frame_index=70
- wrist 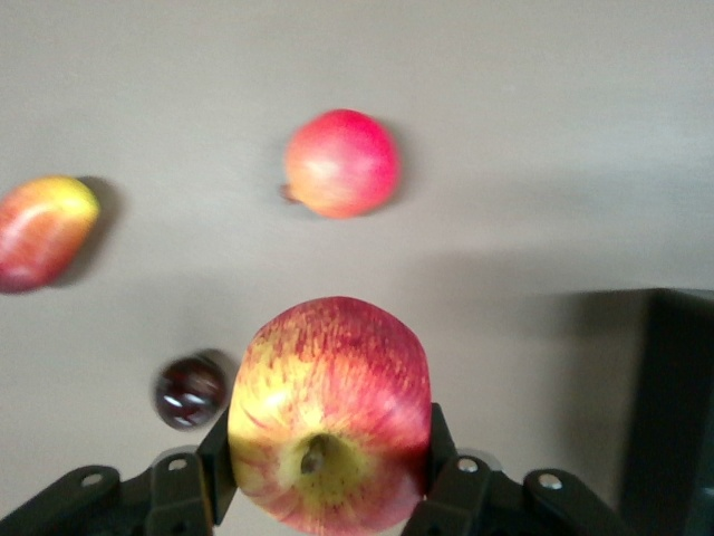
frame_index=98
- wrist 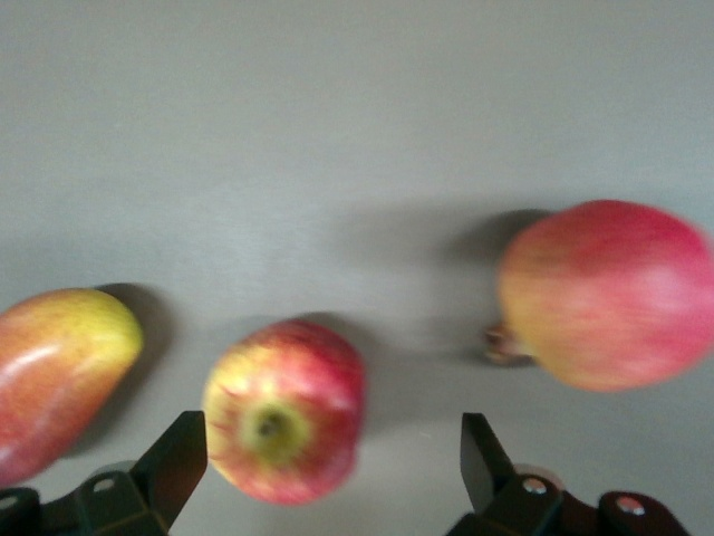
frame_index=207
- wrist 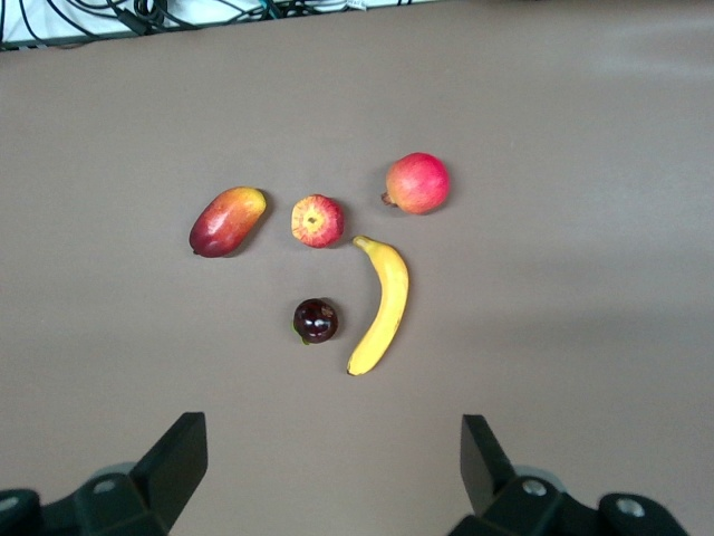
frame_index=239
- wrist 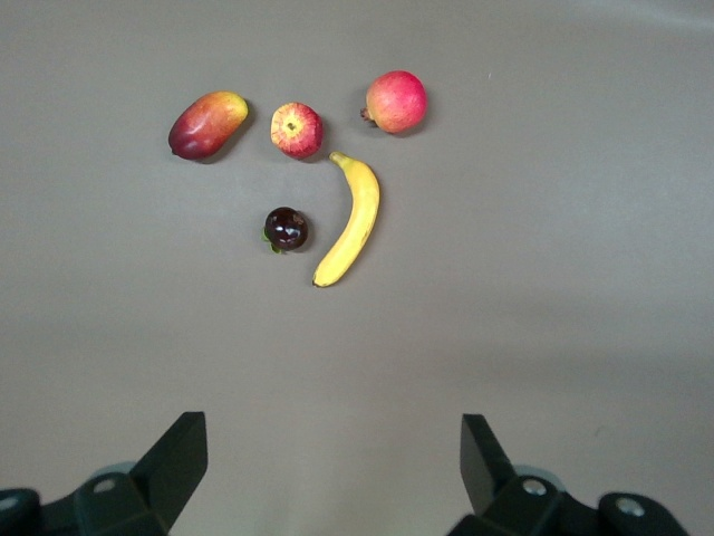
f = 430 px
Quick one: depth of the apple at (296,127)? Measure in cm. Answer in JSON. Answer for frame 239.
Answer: {"value_cm": 55.9}
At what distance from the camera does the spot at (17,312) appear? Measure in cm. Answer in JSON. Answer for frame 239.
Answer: {"value_cm": 68.7}
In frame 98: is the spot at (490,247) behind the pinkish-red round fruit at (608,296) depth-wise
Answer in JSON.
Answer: {"value": true}
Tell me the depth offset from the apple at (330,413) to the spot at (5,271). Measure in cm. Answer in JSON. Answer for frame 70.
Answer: {"value_cm": 22.0}
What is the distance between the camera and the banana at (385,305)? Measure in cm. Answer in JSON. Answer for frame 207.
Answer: {"value_cm": 56.8}
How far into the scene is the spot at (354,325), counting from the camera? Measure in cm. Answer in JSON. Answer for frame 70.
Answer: {"value_cm": 13.1}
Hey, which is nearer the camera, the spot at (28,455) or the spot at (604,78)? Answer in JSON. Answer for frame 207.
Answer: {"value": "spot at (604,78)"}
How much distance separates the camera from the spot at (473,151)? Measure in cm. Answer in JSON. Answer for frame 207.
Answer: {"value_cm": 57.7}
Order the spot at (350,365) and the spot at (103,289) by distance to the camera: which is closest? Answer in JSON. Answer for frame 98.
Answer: {"value": "spot at (350,365)"}
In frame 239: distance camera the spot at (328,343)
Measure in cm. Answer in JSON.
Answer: {"value_cm": 64.8}
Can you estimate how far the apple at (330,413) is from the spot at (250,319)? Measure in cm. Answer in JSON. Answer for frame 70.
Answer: {"value_cm": 27.6}
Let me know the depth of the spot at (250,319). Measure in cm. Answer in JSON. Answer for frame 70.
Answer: {"value_cm": 37.9}
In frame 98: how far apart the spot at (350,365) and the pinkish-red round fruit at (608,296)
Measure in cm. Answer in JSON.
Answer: {"value_cm": 10.0}
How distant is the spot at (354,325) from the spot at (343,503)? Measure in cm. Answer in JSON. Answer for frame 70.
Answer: {"value_cm": 5.0}
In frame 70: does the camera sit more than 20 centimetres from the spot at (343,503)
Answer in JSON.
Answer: {"value": false}
